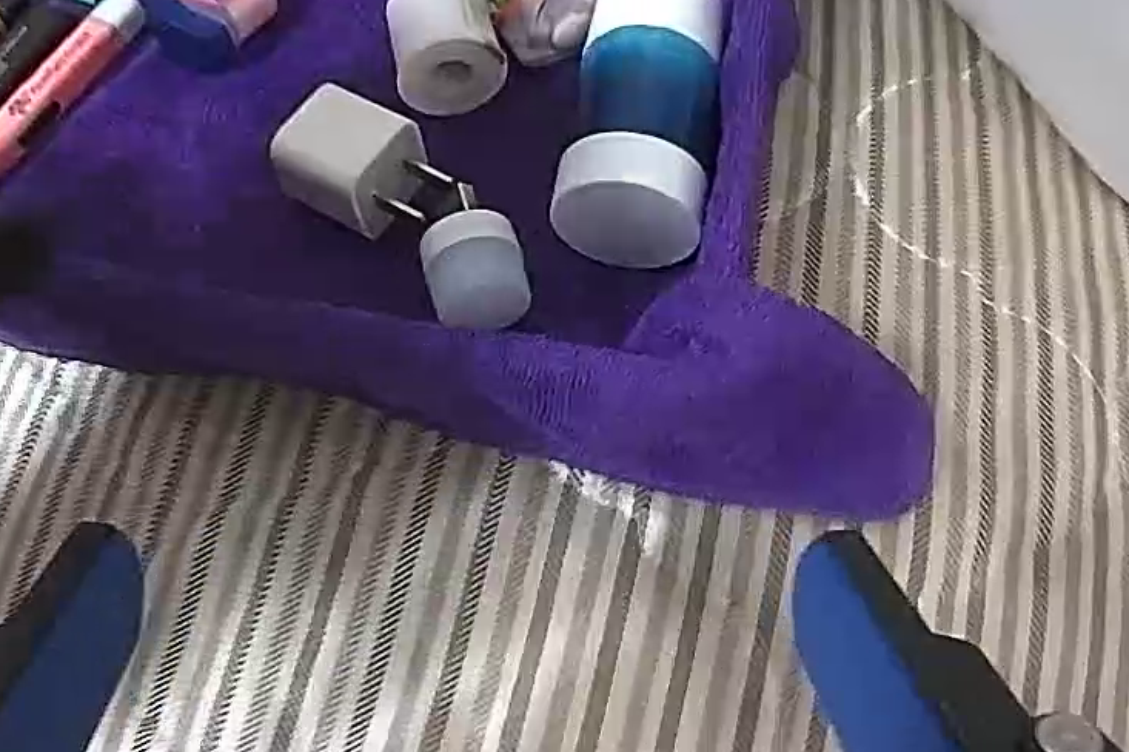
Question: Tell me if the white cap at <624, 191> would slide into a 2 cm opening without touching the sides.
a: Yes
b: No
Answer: b

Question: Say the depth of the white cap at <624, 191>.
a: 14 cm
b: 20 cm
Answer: b

